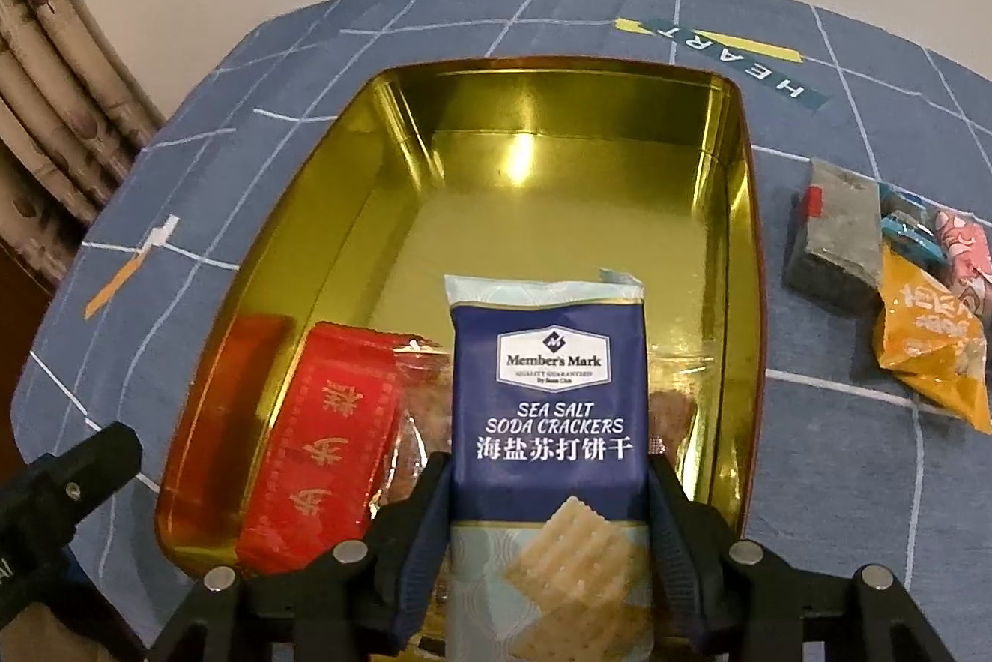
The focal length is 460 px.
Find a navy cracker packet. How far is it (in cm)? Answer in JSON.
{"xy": [548, 609], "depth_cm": 9.6}
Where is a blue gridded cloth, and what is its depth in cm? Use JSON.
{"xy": [861, 477], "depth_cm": 13.3}
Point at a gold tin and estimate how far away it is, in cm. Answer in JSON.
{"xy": [507, 169], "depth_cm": 21.2}
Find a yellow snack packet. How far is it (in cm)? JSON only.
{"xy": [927, 338], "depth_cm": 12.9}
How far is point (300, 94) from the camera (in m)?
0.281
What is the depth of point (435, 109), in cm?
20.7
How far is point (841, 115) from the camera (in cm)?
21.4
